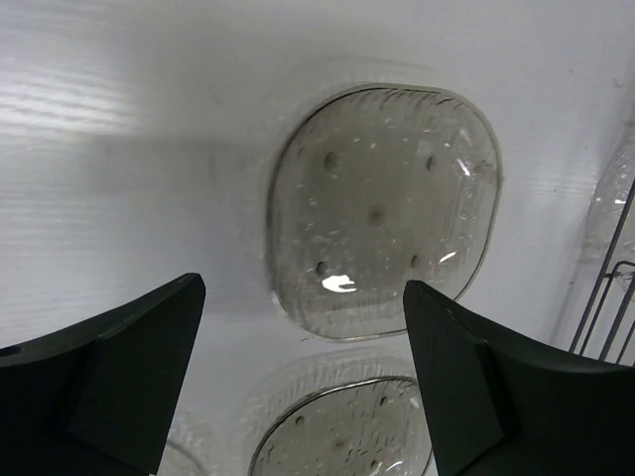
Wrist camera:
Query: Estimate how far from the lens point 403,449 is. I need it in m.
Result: 0.311 meters.
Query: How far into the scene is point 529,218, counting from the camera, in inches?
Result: 10.9 inches.
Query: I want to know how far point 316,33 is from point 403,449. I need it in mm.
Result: 303 millimeters.
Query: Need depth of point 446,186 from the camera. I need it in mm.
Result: 241 millimeters.
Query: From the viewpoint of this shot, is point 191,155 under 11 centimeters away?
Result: No.
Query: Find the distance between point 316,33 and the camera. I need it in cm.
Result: 18.3 centimeters.
